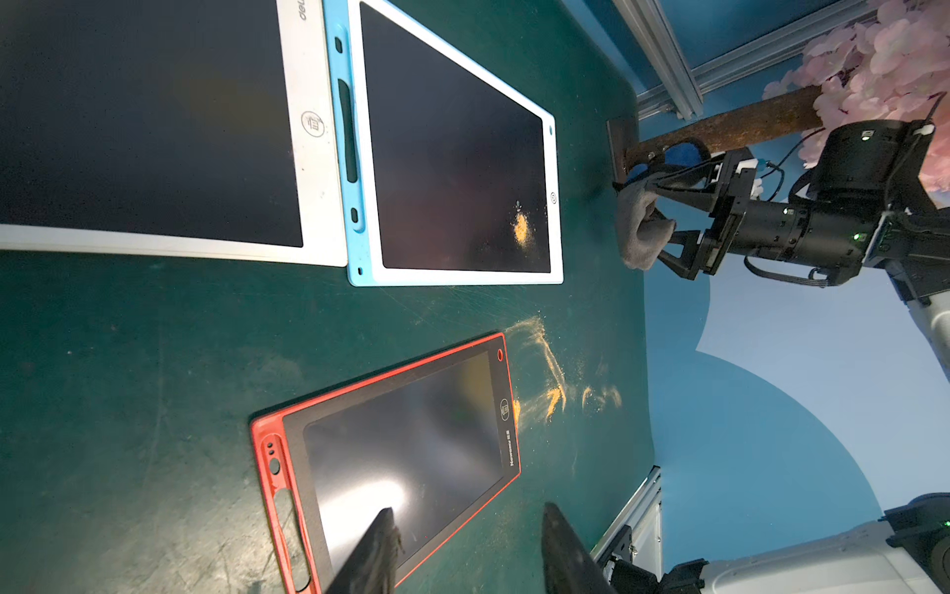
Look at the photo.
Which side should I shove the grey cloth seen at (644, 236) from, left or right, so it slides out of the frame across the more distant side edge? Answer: right
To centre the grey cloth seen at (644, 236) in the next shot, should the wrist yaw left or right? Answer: right
